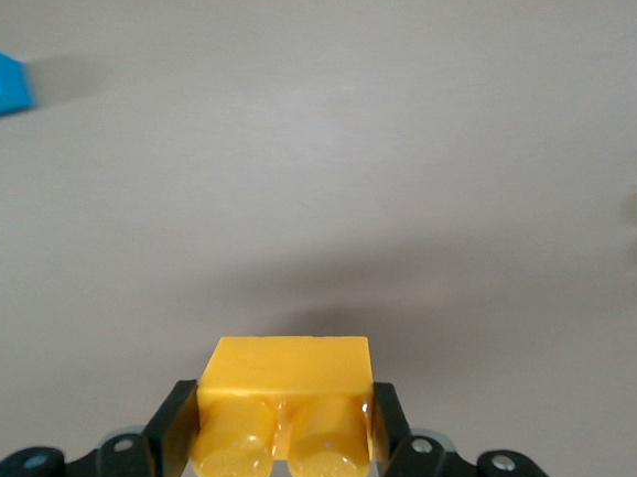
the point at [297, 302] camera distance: 31.8 centimetres
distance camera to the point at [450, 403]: 32.8 centimetres
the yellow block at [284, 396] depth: 14.1 centimetres
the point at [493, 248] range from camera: 31.6 centimetres
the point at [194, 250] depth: 31.4 centimetres
